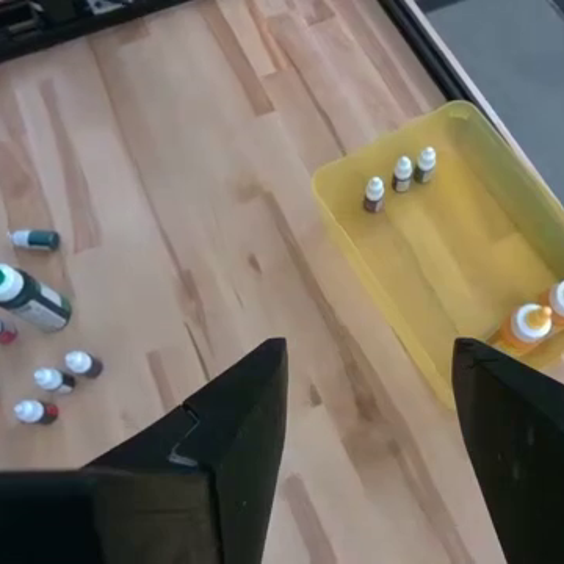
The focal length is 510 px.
If the image centre were the origin and the x-axis pointed right, would the white cap at (375, 187)'s x value be negative or positive? -> positive
Which thirds line would the translucent yellow tray at (472, 242) have to cross the centre of the frame to reach: left or right? -> left
